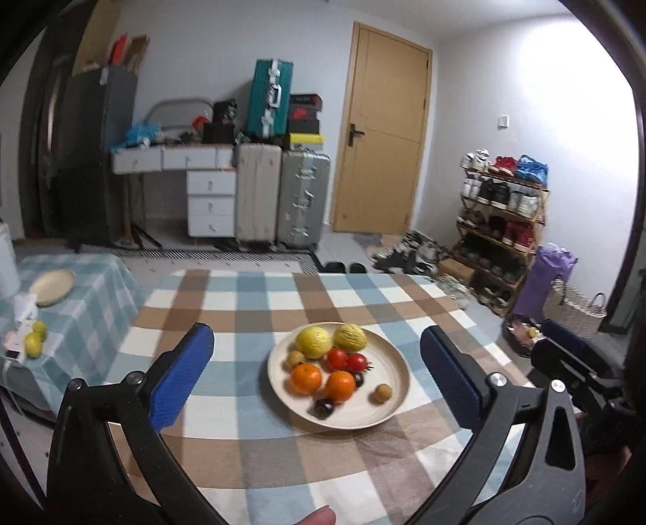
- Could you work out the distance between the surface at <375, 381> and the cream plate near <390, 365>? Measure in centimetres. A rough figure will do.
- Around 4 centimetres
